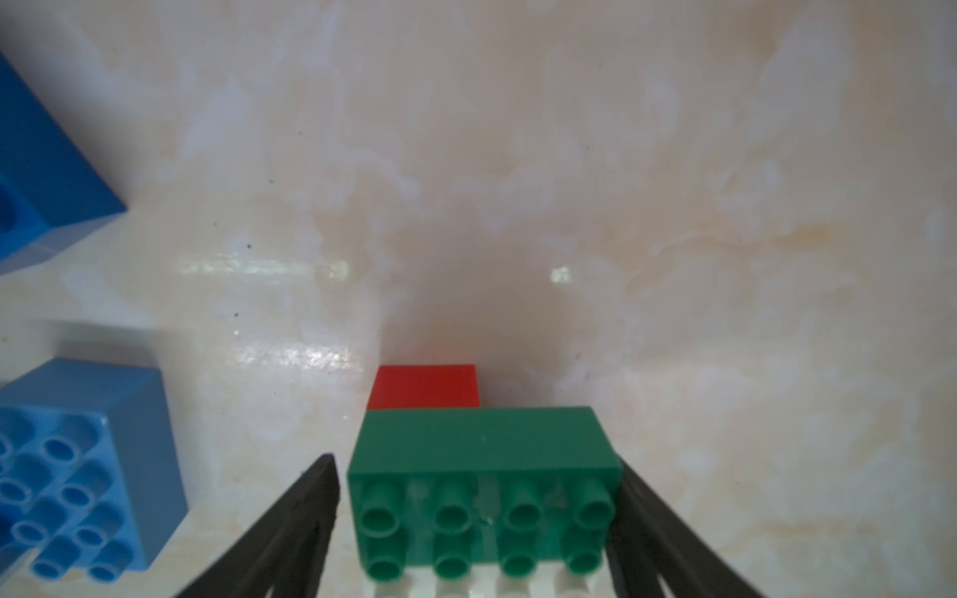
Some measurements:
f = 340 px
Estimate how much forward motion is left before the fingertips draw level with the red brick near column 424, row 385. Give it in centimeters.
1.7 cm

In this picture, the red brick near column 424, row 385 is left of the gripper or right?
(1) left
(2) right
(1) left

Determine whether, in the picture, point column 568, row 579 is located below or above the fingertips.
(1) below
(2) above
(1) below

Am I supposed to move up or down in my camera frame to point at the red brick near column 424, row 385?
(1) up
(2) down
(1) up

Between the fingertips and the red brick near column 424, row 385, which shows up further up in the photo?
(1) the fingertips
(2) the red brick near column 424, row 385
(2) the red brick near column 424, row 385

